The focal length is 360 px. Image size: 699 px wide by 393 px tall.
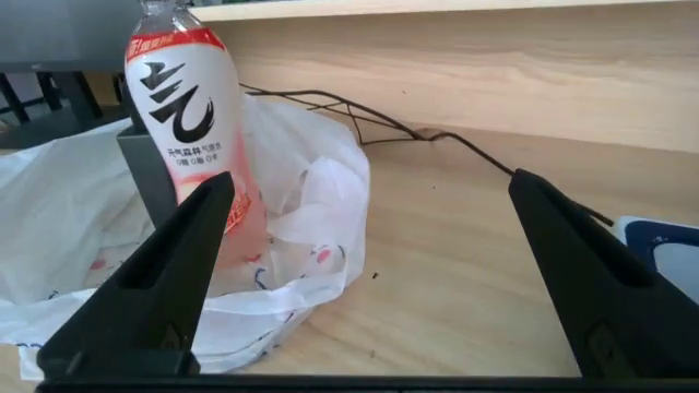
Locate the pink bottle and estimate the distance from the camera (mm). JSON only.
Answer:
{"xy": [186, 109], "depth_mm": 216}

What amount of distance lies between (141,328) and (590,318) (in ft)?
0.307

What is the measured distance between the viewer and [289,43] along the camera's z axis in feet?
1.860

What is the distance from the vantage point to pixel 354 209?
244mm

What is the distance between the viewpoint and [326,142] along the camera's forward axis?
304 mm

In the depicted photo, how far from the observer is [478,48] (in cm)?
44.7

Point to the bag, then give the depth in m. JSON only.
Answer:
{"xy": [316, 207], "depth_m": 0.291}

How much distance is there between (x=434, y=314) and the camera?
237 millimetres

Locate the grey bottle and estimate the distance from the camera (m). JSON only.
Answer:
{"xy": [147, 164], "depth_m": 0.294}

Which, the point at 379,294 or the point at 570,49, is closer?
the point at 379,294

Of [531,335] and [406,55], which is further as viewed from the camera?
[406,55]

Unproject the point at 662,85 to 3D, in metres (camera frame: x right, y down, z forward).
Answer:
(0.332, -0.117, 0.381)

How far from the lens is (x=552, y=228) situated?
9.4cm

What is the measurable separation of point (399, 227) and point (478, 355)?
132mm

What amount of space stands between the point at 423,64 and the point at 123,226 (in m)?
0.407

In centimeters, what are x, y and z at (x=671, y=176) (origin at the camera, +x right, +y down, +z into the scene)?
(32.3, -1.9, 36.0)

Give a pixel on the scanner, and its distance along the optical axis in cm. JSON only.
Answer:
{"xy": [661, 235], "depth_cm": 18.6}

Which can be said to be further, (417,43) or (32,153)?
(417,43)

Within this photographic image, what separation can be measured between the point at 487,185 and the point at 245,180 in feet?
0.796

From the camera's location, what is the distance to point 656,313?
0.223ft

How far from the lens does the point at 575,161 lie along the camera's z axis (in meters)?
0.401
